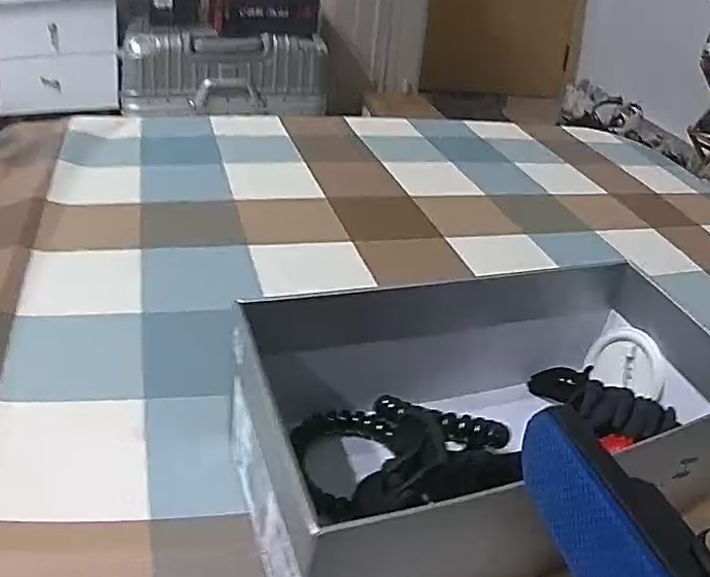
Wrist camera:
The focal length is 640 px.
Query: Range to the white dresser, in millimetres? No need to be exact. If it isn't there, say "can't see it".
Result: 1346 mm
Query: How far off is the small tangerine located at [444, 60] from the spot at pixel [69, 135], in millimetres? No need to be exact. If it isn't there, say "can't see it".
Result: can't see it
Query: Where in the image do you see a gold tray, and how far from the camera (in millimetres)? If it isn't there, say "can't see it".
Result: can't see it
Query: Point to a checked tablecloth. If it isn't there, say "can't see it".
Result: [148, 272]
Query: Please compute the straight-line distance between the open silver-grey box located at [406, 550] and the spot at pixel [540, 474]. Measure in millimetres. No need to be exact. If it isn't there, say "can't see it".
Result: 63 mm
